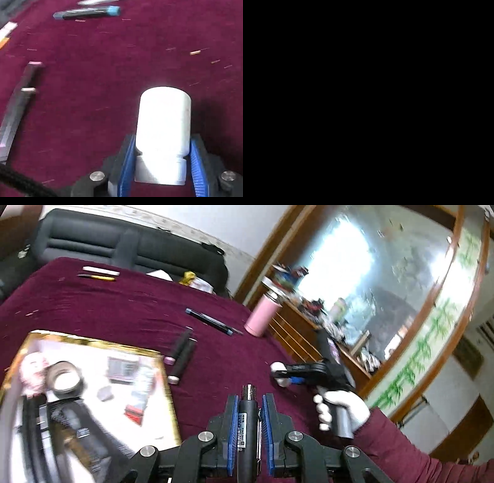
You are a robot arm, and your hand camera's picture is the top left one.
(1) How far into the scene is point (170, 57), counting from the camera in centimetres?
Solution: Approx. 18.0 cm
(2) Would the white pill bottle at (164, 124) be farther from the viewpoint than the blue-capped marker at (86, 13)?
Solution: No
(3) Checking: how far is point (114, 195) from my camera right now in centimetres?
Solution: Approx. 7.4 cm
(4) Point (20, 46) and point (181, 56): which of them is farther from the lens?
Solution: Point (20, 46)
